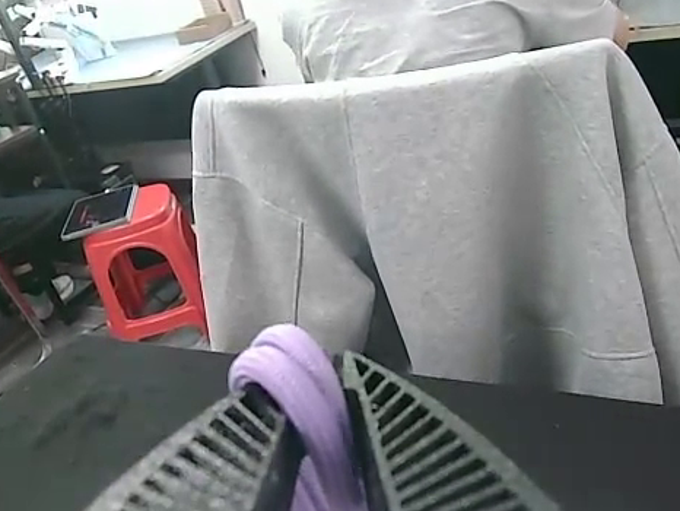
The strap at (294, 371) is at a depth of 5 in.
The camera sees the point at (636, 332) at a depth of 26 in.
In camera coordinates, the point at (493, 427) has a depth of 22 in.
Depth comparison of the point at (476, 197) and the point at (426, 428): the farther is the point at (476, 197).
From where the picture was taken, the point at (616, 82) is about 23 in away.
